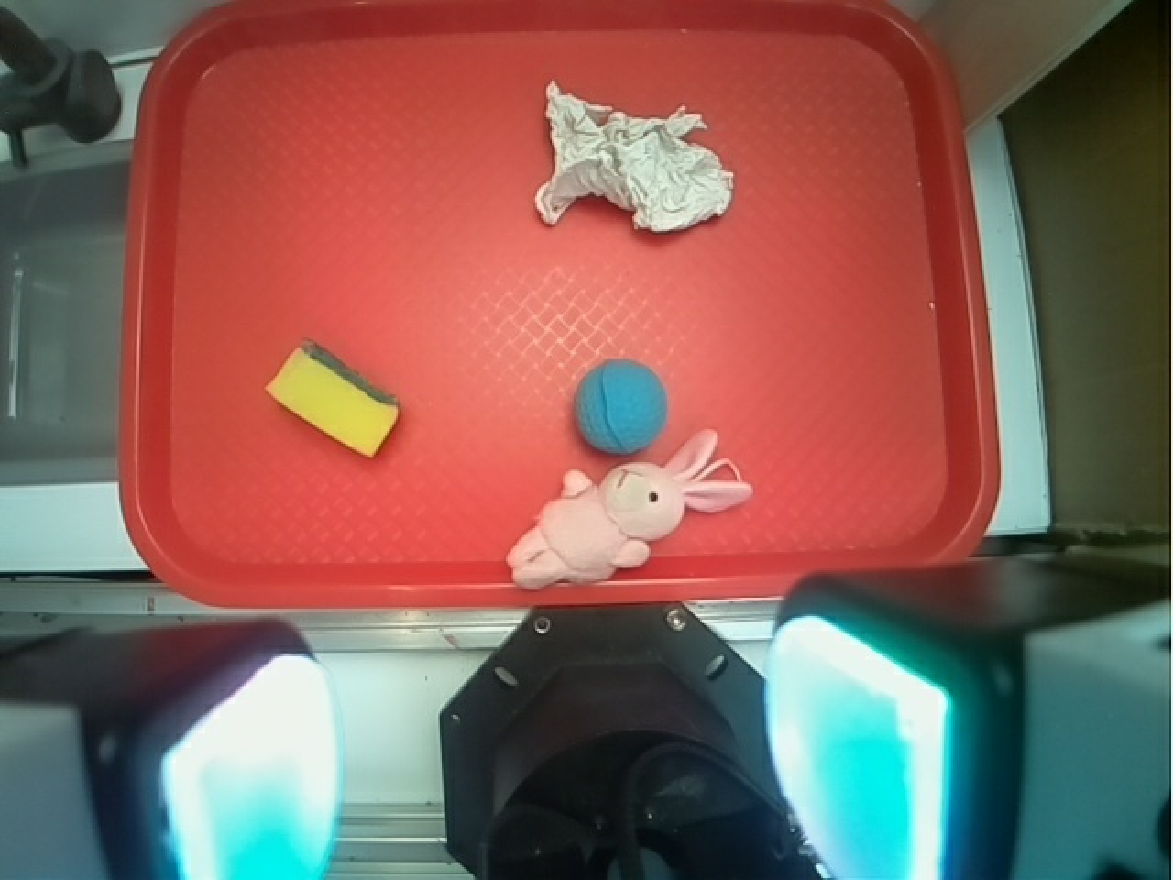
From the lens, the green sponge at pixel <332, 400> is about 256 millimeters away.
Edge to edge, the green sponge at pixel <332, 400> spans 30 millimeters.
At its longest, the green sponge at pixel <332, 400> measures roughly 55 millimeters.
